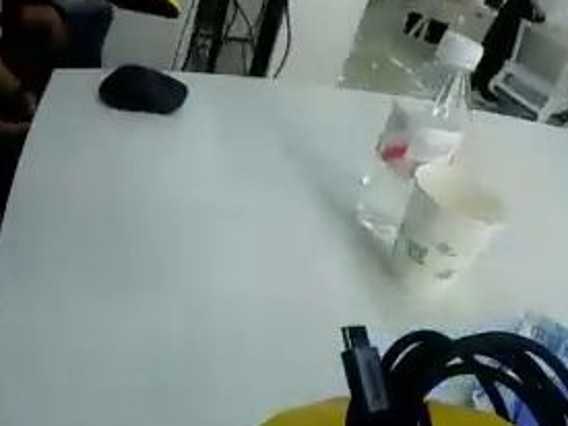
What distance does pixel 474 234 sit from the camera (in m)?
0.27

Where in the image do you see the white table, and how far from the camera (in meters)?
(155, 307), 0.260 meters

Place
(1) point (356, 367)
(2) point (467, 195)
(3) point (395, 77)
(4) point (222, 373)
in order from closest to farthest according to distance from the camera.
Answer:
(1) point (356, 367), (4) point (222, 373), (2) point (467, 195), (3) point (395, 77)

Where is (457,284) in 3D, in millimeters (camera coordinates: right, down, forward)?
(142, 60, 337)

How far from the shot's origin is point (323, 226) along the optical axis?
0.36 meters

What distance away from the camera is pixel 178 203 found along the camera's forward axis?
0.34 meters

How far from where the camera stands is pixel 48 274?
256 mm

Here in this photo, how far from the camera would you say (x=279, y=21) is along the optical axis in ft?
2.70

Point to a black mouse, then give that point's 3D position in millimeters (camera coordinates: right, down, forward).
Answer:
(141, 89), at (-154, -125, 430)

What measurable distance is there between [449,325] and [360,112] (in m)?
0.35

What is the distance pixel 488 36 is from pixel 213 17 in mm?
2447

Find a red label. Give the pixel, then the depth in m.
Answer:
(395, 151), 0.323 m

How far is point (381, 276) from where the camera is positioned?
32.7 centimetres

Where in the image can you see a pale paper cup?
(447, 226)

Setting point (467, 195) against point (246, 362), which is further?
point (467, 195)

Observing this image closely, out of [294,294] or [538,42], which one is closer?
[294,294]

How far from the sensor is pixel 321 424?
92 mm

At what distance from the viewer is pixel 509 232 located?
0.42 metres

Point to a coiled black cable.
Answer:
(490, 342)

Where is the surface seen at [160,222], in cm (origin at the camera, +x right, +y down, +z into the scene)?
(-9.4, 0.7, 32.0)

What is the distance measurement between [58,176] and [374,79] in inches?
122.67

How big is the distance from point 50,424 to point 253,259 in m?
0.18
